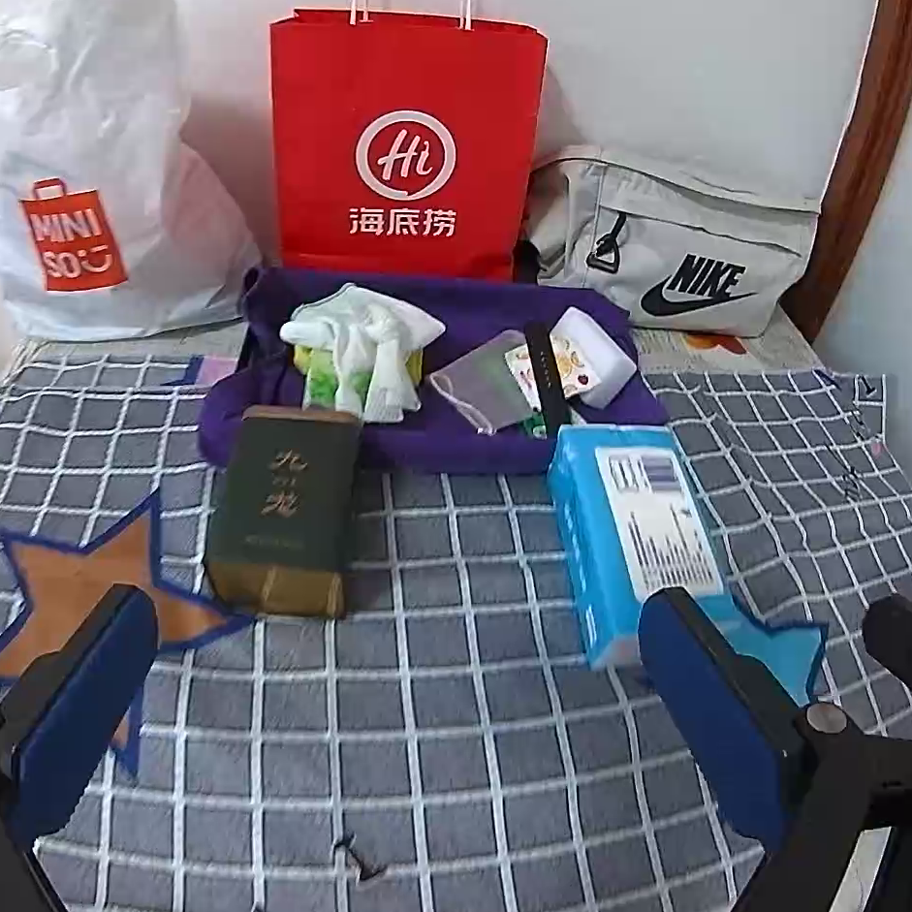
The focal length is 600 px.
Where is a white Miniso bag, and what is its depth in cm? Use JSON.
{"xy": [89, 186], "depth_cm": 37.8}
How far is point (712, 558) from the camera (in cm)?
32.9
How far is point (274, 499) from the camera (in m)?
0.335
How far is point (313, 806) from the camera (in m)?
0.266
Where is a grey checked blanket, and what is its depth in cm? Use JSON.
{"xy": [410, 719], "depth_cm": 30.7}
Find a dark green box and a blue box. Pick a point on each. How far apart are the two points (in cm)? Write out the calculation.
Dark green box: at (287, 507), depth ≈ 33.2 cm
Blue box: at (640, 536), depth ≈ 33.8 cm
Offset across the image ≈ 21.1 cm
Depth offset = 33.8 - 33.2 = 0.6 cm
Total distance = sqrt(offset across the image^2 + depth offset^2) = sqrt(21.1^2 + 0.6^2) = 21.1 cm
